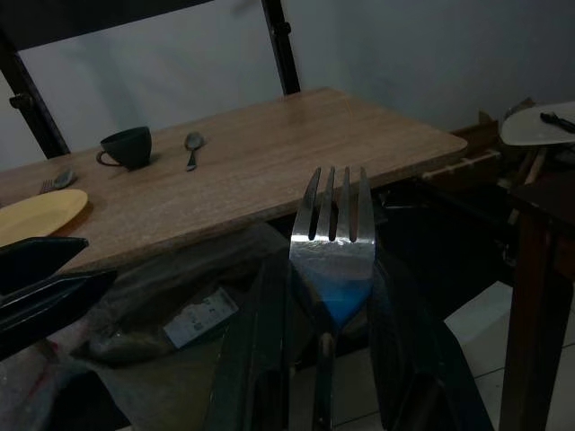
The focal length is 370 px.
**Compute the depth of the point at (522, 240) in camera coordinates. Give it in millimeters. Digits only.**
386

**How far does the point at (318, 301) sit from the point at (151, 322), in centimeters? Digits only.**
71.9

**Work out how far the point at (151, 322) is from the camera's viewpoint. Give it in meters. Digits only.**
0.723

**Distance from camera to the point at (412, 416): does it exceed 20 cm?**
Nope.

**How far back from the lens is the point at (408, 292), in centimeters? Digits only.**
8.4

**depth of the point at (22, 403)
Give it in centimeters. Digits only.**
96.3

